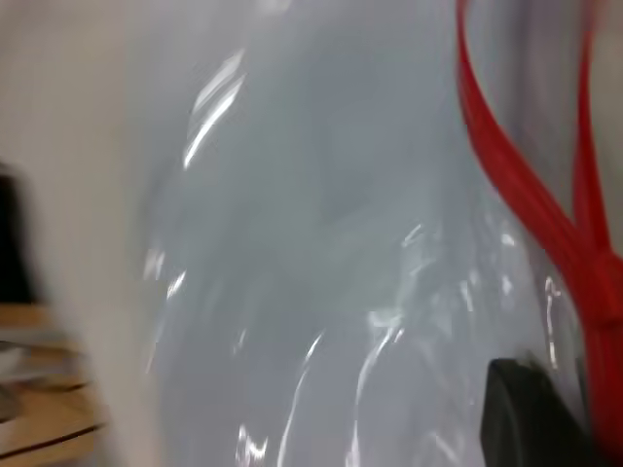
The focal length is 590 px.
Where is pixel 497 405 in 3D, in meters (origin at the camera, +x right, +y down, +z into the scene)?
(0.036, 0.031, 0.111)

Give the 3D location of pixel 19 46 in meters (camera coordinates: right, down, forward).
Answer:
(-0.189, -0.128, 0.396)

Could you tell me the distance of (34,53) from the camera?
1.251ft

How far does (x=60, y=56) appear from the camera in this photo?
359mm

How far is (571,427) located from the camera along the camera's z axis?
9.3 centimetres

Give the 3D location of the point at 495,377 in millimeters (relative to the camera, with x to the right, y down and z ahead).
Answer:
(37, 27, 115)

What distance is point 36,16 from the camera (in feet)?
1.255

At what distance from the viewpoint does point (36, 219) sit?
0.366 m

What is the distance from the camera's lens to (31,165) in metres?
0.376

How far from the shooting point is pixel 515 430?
0.092 meters

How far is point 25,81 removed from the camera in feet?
1.271

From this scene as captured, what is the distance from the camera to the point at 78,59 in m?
0.345
